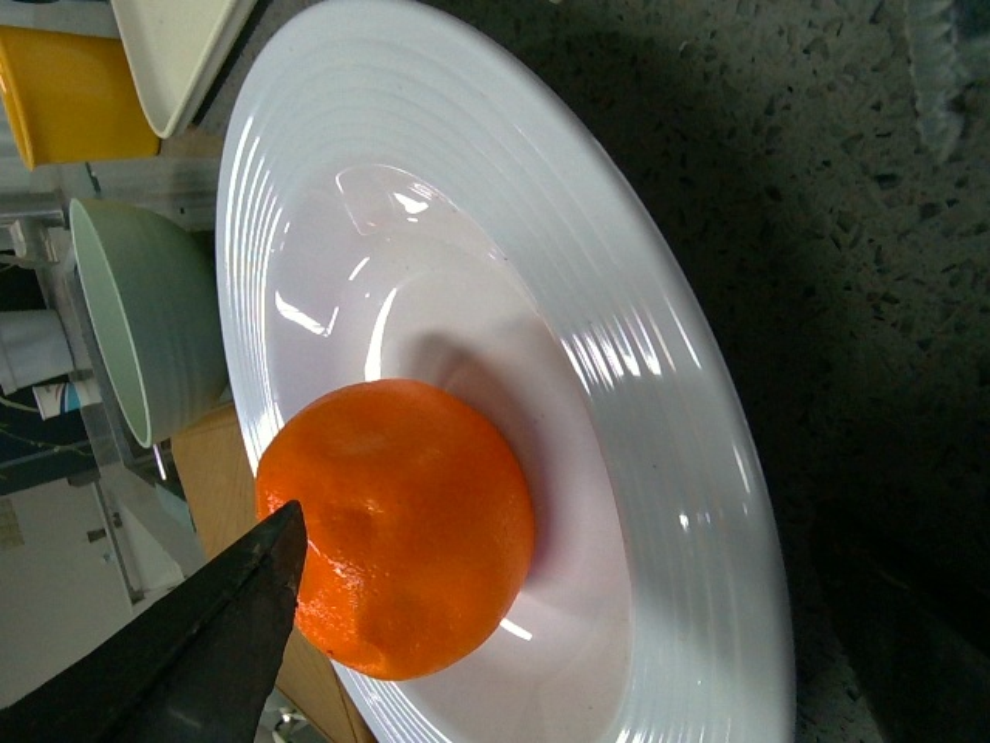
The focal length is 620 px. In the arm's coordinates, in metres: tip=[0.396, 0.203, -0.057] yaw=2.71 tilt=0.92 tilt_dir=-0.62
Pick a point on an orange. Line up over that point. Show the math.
Orange: at (410, 528)
Where the gripper would land: (688, 451)
Error right in the picture ≈ -0.036 m
Error up in the picture ≈ -0.020 m
Picture right, in the arm's axes = (cos(yaw), sin(yaw)) = (cos(2.71), sin(2.71)) = (-0.908, 0.418)
Picture up, in the arm's axes = (-sin(yaw), cos(yaw)) = (-0.418, -0.908)
Move = error right × picture right + error up × picture up = -0.036 × (-0.908, 0.418) + (-0.020) × (-0.418, -0.908) = (0.041, 0.003) m
Goal = tip + move = (0.396, 0.203) + (0.041, 0.003) = (0.437, 0.206) m
Length of the move = √(0.041² + 0.003²) = 0.041 m
Lined up before the move (within 0.02 m)? 0.041 ≥ 0.02, so no
